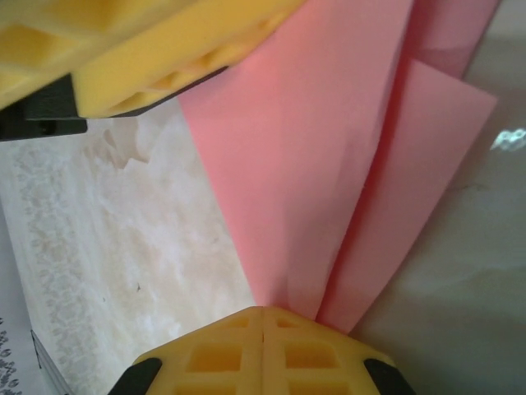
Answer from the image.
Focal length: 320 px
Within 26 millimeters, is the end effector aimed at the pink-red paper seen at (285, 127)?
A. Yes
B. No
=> B
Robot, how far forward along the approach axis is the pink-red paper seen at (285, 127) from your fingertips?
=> 1.2 centimeters
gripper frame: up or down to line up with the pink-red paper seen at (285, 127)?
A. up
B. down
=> A
